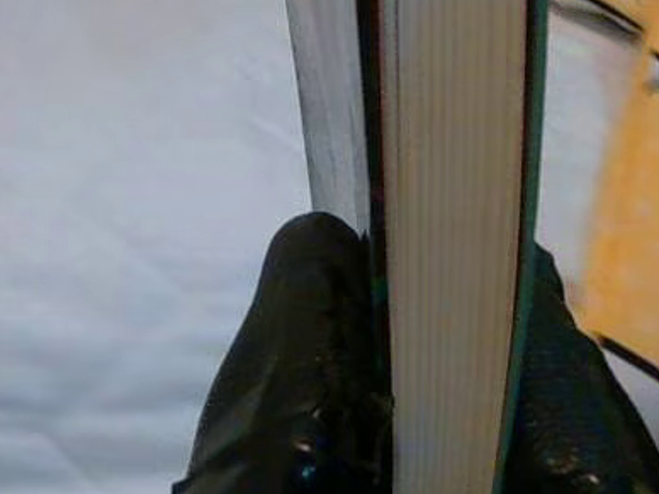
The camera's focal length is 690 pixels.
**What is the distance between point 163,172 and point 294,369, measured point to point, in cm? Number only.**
32

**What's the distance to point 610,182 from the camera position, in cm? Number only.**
36

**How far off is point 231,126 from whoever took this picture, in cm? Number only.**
39

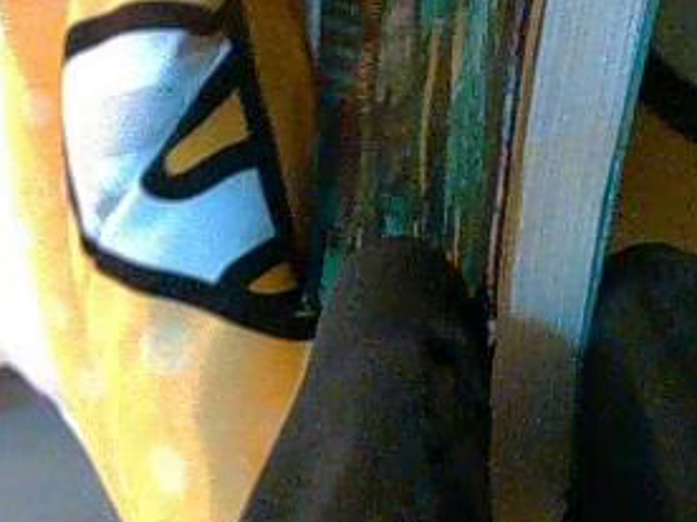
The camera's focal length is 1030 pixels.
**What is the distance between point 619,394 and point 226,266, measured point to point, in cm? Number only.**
14

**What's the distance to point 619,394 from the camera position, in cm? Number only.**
7

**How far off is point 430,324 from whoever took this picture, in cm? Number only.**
8

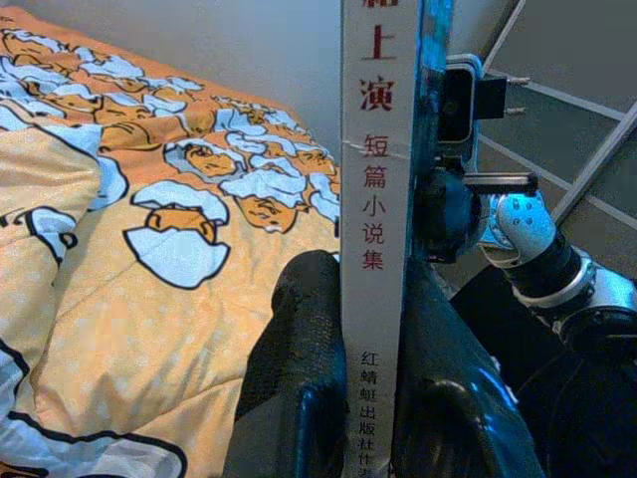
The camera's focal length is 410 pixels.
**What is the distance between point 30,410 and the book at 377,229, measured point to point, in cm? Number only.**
39

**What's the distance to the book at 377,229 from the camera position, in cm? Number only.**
6

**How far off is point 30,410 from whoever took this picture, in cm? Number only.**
33

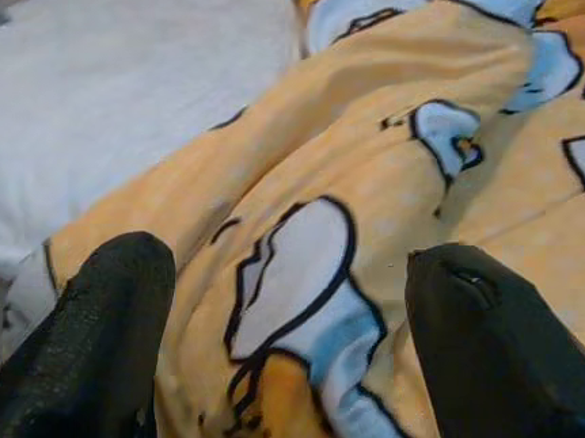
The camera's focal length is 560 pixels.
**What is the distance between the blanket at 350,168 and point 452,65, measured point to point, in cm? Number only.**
15

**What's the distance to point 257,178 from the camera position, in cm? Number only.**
40

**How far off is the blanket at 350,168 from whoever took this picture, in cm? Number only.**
36

